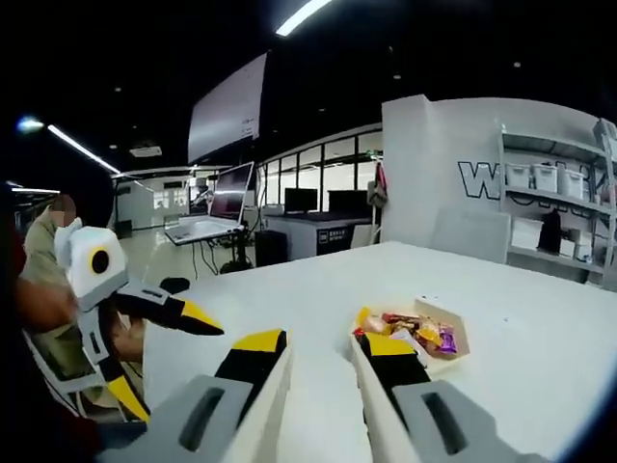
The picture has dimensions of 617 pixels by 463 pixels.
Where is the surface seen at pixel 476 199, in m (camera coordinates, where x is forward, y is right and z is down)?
(1.913, 1.904, -0.526)

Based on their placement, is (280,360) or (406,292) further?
(406,292)

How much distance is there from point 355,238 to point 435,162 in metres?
1.47

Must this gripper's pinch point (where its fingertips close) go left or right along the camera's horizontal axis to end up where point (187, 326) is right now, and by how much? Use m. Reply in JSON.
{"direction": "left", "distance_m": 0.148}

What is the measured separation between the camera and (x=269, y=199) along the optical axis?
555.6cm

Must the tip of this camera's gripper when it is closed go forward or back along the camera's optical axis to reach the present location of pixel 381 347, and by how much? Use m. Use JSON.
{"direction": "back", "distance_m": 0.042}

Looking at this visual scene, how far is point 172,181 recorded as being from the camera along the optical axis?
14.278 feet

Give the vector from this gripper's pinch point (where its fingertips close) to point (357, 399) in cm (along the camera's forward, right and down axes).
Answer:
(6.3, 3.3, 13.7)

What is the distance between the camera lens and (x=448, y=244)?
949mm

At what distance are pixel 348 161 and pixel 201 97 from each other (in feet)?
11.48

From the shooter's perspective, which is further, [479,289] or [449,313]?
[479,289]

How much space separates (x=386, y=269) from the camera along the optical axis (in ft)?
2.22

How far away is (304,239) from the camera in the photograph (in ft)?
8.00

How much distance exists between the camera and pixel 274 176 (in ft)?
17.92

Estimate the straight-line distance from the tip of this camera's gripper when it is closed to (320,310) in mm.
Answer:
306

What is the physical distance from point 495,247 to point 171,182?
6411mm

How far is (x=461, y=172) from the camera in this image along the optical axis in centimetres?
200.4

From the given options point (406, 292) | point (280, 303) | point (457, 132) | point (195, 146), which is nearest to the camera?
point (280, 303)

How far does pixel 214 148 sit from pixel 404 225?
94.95 inches

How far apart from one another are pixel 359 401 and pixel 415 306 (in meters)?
0.25

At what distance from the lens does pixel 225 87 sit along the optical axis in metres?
0.59

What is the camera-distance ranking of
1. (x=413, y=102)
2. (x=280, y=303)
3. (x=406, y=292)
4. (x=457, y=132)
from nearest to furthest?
(x=280, y=303), (x=406, y=292), (x=457, y=132), (x=413, y=102)

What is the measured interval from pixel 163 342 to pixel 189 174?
613.0 centimetres

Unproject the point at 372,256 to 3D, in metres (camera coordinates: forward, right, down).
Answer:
(0.857, 0.222, 0.060)

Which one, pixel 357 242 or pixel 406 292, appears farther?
pixel 357 242

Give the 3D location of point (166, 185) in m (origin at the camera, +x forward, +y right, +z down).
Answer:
(4.255, -4.277, -1.562)

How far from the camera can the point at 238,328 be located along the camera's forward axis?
33.3 cm
